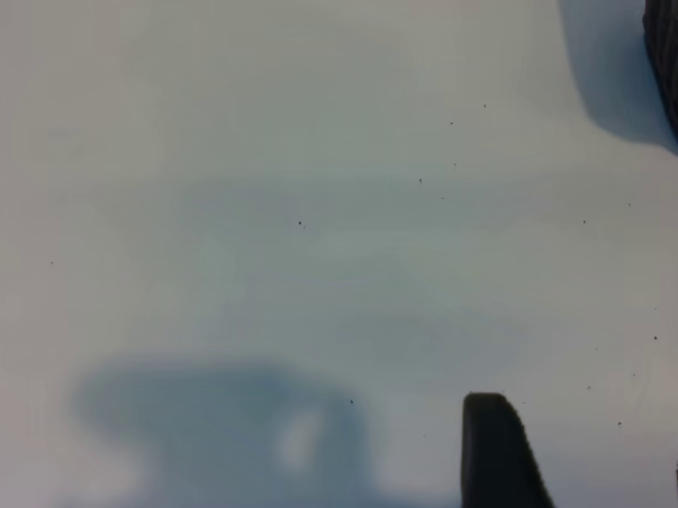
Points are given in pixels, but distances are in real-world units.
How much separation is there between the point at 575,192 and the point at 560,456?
16.5cm

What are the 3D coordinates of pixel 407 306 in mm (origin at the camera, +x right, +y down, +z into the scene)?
(40, 31, 343)

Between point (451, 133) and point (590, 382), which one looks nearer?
point (590, 382)

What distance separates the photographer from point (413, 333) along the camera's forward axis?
33.5 cm

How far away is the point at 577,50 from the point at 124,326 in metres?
0.373

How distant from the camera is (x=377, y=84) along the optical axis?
420 mm

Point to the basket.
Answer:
[674,51]

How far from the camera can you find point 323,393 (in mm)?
321

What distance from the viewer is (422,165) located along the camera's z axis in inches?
15.23

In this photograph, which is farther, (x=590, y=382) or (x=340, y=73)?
(x=340, y=73)

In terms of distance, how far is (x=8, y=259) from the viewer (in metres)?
0.362

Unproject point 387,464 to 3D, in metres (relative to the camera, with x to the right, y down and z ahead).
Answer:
(0.025, 0.109, 0.303)

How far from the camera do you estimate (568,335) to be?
333mm

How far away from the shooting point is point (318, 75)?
0.425 meters

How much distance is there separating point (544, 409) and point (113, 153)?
0.315 meters

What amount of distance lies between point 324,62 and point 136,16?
0.508 ft

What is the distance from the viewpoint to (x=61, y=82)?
425 millimetres
